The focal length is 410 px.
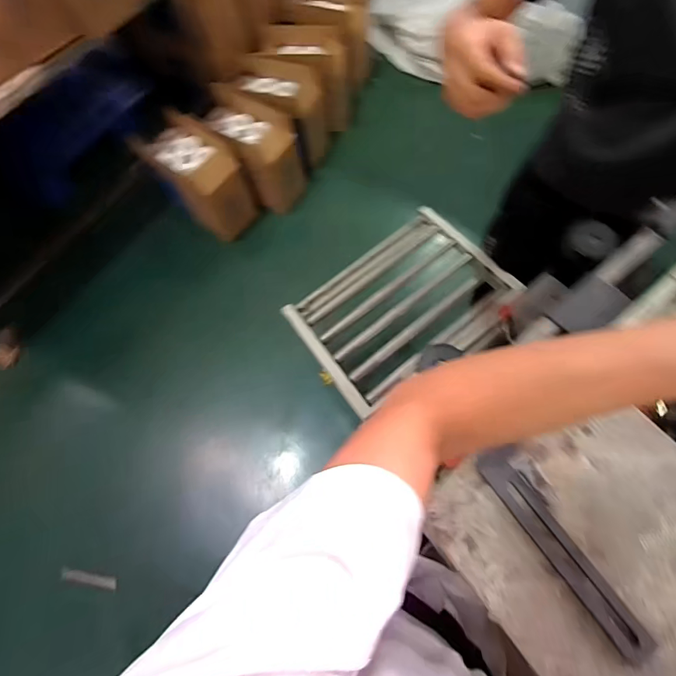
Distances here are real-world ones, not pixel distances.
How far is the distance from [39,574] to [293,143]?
66.12 inches

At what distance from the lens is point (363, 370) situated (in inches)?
43.15

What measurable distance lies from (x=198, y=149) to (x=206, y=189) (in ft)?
0.782

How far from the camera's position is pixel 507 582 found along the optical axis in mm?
400

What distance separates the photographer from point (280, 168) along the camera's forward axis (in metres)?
1.561

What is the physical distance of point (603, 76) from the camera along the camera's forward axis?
573mm

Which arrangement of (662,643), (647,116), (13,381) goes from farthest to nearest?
(13,381) → (647,116) → (662,643)

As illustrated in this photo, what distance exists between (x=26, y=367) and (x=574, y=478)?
197.6cm

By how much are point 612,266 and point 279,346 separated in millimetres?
1189

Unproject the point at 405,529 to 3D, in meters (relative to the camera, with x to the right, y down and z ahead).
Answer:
(0.039, 0.108, 0.242)

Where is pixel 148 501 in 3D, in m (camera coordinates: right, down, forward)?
(-0.638, 0.545, 1.448)

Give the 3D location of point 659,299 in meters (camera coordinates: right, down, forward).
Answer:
(0.374, -0.046, 0.460)

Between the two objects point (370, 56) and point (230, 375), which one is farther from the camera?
point (370, 56)

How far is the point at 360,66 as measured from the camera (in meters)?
1.827

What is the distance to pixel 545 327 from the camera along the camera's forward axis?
52.0 cm

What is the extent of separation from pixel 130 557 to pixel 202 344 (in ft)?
2.345

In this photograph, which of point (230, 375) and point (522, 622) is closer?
point (522, 622)

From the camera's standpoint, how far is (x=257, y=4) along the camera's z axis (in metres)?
1.560

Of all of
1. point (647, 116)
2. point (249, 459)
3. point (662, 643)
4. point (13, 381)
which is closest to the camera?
point (662, 643)

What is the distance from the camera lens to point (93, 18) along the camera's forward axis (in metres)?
1.267

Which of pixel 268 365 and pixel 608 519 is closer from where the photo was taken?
pixel 608 519

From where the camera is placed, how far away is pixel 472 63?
396 millimetres

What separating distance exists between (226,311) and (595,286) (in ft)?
4.232
